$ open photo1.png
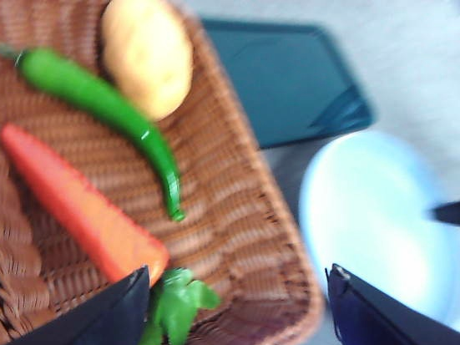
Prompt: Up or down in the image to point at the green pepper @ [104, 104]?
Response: up

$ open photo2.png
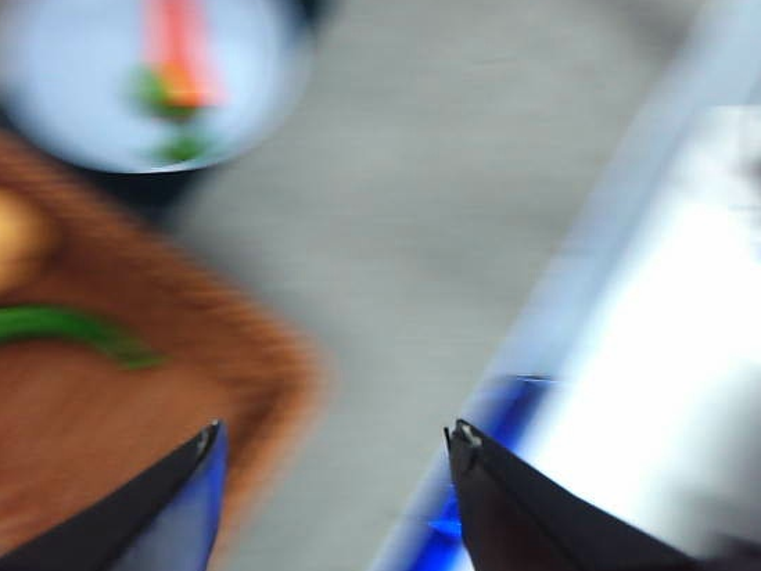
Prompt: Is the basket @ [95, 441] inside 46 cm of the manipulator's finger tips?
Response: yes

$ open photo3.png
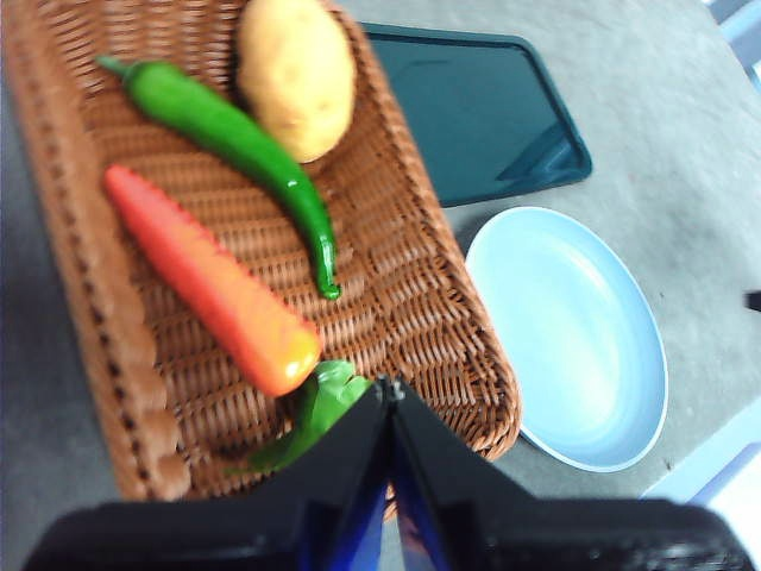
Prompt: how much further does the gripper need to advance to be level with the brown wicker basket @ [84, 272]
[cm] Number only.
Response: 8.4

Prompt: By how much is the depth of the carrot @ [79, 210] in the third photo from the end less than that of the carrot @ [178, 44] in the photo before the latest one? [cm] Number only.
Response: 24.7

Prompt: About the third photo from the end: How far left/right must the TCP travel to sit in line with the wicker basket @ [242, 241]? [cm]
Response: right: 0.2

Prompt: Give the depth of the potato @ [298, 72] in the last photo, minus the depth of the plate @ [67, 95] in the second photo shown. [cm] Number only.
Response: -17.4

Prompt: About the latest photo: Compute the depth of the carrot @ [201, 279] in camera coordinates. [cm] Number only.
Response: 25.4

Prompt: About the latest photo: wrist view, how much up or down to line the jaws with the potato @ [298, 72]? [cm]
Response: up: 7.8

